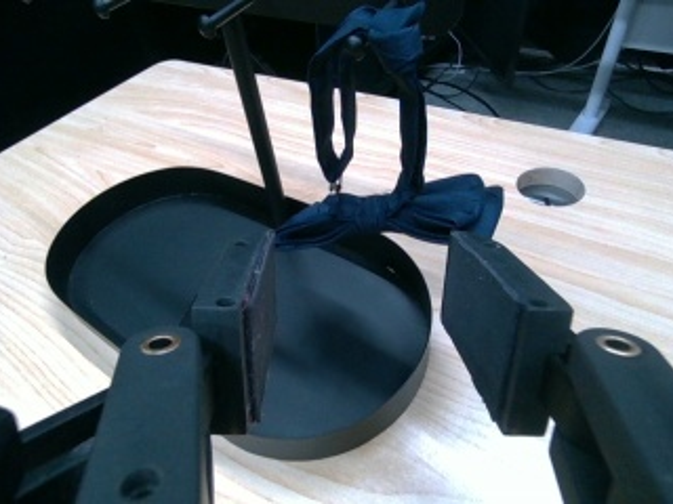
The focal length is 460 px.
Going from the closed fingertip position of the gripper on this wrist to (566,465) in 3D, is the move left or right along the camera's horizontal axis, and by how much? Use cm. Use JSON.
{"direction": "right", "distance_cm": 2.9}

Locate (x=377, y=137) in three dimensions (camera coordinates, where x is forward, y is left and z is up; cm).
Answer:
(44.0, -3.9, 11.0)

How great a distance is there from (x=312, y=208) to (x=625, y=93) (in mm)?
1844

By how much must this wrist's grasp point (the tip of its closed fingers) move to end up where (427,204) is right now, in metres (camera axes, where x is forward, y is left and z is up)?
(0.098, -0.036, 0.030)

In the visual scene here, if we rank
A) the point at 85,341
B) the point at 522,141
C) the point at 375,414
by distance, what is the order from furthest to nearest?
the point at 522,141 → the point at 85,341 → the point at 375,414

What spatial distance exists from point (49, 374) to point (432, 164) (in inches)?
13.01

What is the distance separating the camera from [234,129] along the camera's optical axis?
1.584 feet

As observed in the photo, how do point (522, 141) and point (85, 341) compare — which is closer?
point (85, 341)

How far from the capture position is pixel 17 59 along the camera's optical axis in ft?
2.670

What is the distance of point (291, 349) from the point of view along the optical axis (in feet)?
0.918

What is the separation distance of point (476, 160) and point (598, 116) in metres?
1.371

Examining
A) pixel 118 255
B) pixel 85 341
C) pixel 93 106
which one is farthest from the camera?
pixel 93 106

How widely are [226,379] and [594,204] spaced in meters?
0.346

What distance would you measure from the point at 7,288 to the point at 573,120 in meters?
1.675

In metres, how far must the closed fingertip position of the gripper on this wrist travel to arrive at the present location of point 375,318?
0.181

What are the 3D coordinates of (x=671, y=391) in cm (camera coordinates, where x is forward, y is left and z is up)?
(6.0, -4.3, -1.8)

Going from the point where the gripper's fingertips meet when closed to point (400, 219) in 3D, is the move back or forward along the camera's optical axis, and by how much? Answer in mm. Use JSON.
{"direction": "forward", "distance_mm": 105}

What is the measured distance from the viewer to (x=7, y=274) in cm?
36.2

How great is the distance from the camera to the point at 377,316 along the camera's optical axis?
0.290 meters

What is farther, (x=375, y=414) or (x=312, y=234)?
(x=312, y=234)

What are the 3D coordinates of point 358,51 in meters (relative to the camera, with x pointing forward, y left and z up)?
(0.159, -0.008, 0.070)

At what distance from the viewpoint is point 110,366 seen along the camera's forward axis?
28.8cm

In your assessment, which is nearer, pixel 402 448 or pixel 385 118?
pixel 402 448

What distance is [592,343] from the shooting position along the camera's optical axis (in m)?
0.070

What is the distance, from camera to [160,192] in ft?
1.307

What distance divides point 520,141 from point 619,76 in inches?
67.27

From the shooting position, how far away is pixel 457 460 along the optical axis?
0.227 meters
